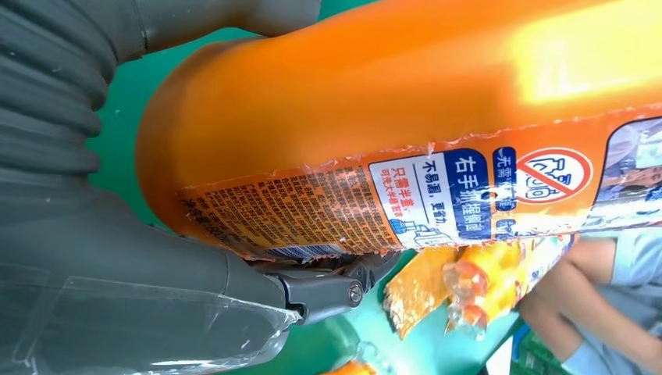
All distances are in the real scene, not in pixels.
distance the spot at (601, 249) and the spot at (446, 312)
I get 301 millimeters.

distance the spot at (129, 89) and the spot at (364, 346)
I get 368 millimeters.

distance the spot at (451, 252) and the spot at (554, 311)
I get 340 millimeters.

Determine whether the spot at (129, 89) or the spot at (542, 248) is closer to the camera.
Looks like the spot at (129, 89).

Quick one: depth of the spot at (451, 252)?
Estimated at 459 millimeters.

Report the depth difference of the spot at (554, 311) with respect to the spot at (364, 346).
215 millimeters, approximately.

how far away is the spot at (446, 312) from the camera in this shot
517 millimeters, roughly.

